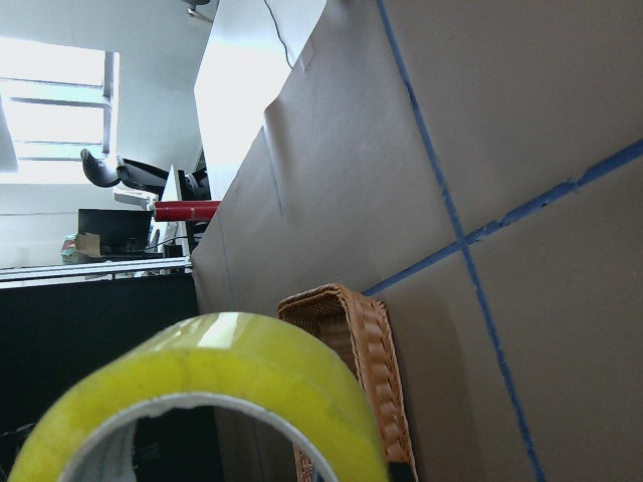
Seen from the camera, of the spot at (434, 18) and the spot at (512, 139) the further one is the spot at (434, 18).
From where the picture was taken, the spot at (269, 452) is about 0.992 meters away.
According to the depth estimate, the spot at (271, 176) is 0.892 meters from the camera.
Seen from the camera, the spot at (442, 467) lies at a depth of 0.501 meters.
